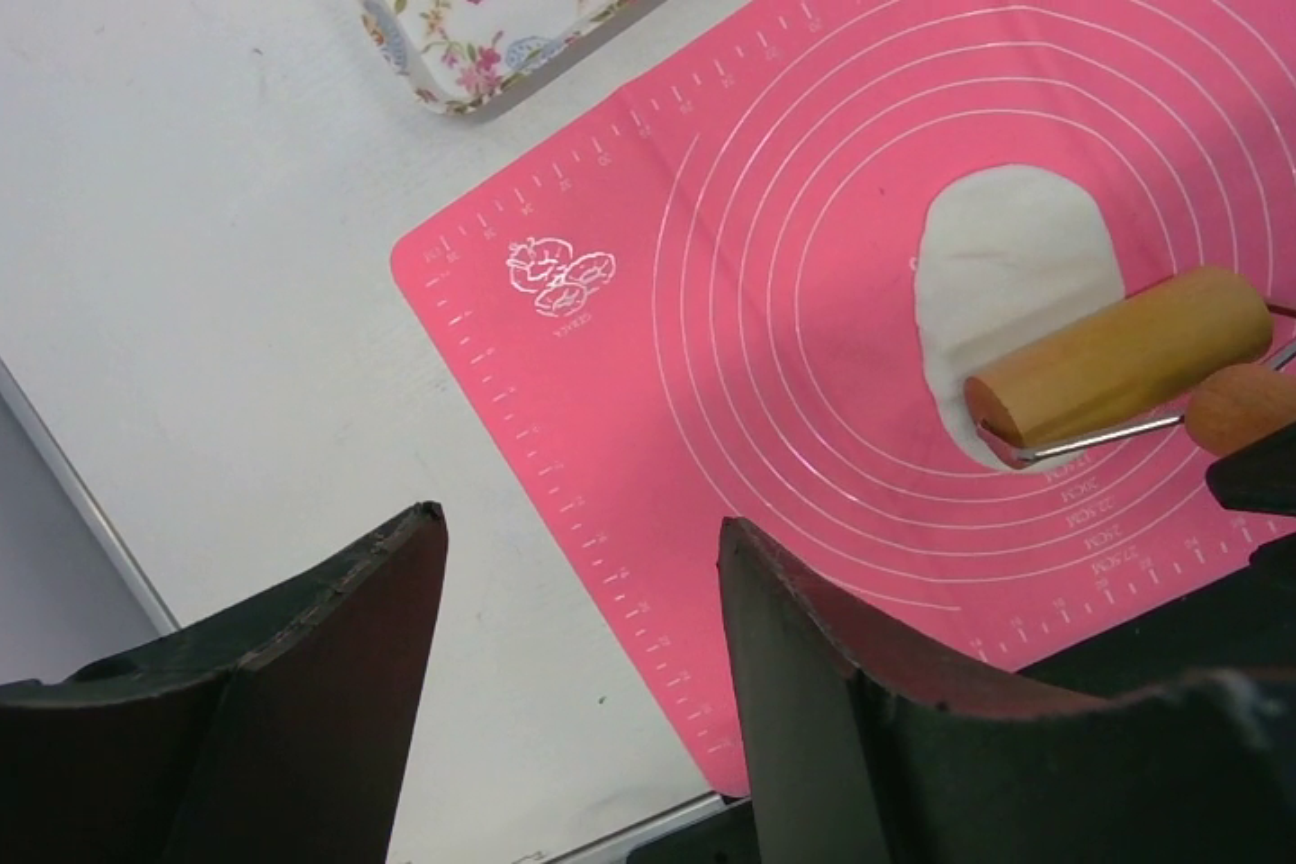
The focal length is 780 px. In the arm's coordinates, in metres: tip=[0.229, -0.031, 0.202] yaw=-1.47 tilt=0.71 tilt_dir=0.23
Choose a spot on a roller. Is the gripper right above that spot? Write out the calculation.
Roller: pixel (1172, 342)
Where the gripper would land: (649, 398)
Error right in the picture: about 0.181 m
Error up in the picture: about 0.029 m
Picture right, in the arm's axes = (cos(yaw), sin(yaw)) = (cos(-1.47), sin(-1.47)) = (0.101, -0.995)
Picture up, in the arm's axes = (-sin(yaw), cos(yaw)) = (0.995, 0.101)
Move = error right * picture right + error up * picture up = 0.181 * (0.101, -0.995) + 0.029 * (0.995, 0.101) = (0.047, -0.177) m
Goal = tip + move = (0.229, -0.031) + (0.047, -0.177) = (0.276, -0.208) m
Distance to move = sqrt(0.047^2 + (-0.177)^2) = 0.183 m
Lined up (within 0.02 m)? 0.183 >= 0.02, so no
